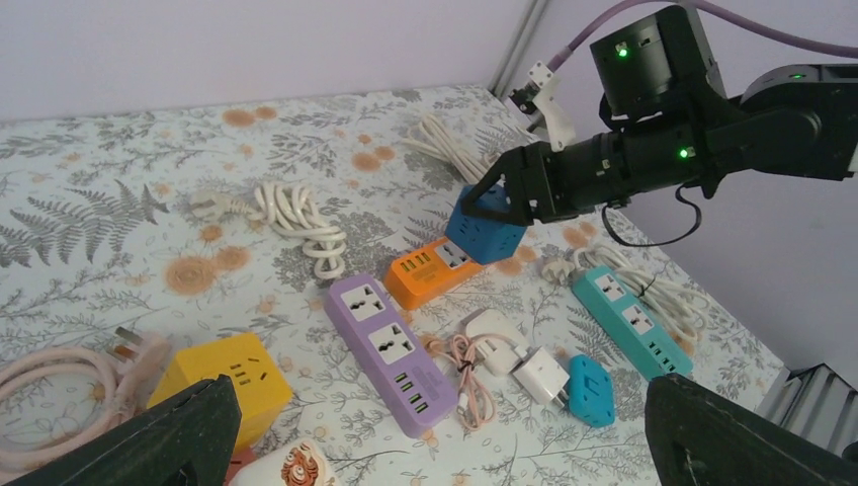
Please say if the purple strip @ (390, 350) is on the left or right of the tool. Answer: left
Please say if the small blue adapter @ (591, 389) is on the left or right of the tool. Answer: right
In the direction the fingers point, how far is the purple strip @ (390, 350) ahead of the jaws? Measure in inches. Answer: 9.8 inches
